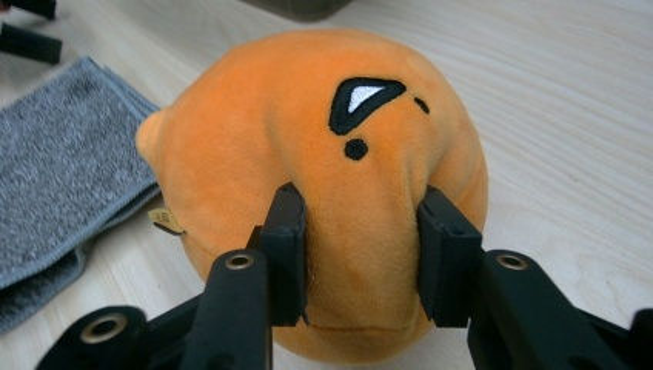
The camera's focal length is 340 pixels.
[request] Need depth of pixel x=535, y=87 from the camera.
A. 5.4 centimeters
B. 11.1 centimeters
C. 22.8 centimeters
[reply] C.
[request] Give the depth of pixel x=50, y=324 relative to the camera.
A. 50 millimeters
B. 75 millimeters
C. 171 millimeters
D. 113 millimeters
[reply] C.
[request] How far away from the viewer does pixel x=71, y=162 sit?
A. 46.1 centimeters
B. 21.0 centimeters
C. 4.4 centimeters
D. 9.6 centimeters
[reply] B.
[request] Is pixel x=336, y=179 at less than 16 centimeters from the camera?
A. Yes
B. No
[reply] A.
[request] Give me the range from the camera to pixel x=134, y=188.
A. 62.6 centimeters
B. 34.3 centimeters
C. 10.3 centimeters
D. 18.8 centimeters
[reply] D.
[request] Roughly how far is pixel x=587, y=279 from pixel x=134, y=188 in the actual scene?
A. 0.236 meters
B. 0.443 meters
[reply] A.
